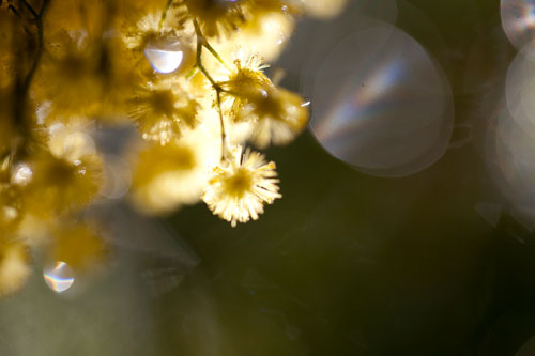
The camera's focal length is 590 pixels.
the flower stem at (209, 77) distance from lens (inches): 2.4
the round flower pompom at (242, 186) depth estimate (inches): 2.3
